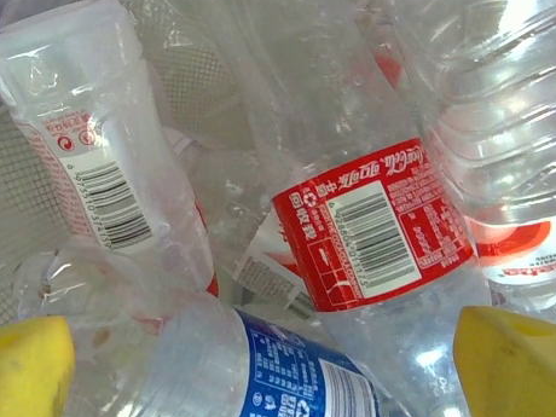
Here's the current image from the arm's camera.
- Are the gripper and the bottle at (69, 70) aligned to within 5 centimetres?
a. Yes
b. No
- b
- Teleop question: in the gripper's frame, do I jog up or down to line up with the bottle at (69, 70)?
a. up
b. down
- a
